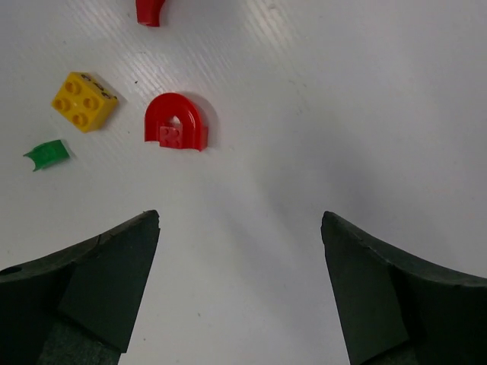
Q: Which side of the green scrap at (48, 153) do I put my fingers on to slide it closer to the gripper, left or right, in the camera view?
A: left
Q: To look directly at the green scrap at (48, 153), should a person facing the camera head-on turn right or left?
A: right
